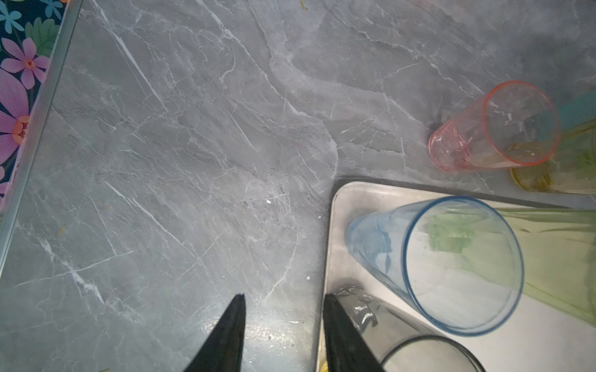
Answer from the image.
[request] How far is the tall pale blue translucent tumbler at pixel (400, 241) from my fingertips?
a) 153 millimetres
b) 91 millimetres
c) 54 millimetres
[reply] b) 91 millimetres
[request] What's the approach distance from the fingertips to the tray at pixel (528, 341)?
a) 95 millimetres
b) 9 millimetres
c) 44 millimetres
d) 20 millimetres
[reply] a) 95 millimetres
[request] Work out how far left or right the tray at pixel (528, 341) is from the claw.
a) 321 millimetres to the right
b) 321 millimetres to the left
[reply] a) 321 millimetres to the right
